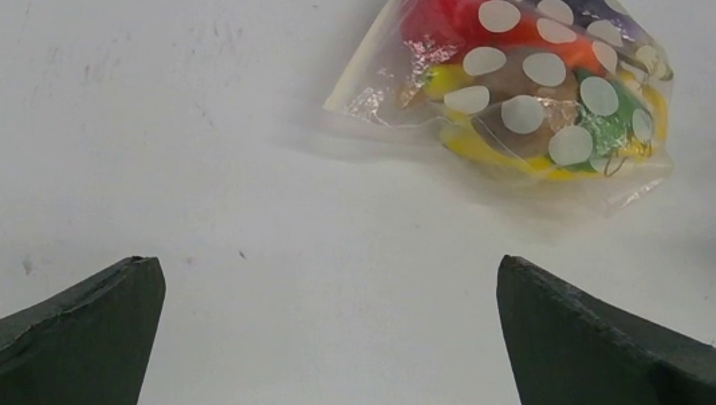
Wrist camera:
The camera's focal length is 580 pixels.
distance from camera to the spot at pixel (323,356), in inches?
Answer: 15.0 inches
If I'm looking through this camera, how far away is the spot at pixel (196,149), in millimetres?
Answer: 434 millimetres
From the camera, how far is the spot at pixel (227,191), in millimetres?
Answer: 422 millimetres
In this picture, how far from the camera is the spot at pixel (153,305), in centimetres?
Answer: 14.4 centimetres
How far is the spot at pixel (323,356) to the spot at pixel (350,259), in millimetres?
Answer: 73 millimetres
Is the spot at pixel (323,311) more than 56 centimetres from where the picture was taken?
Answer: No
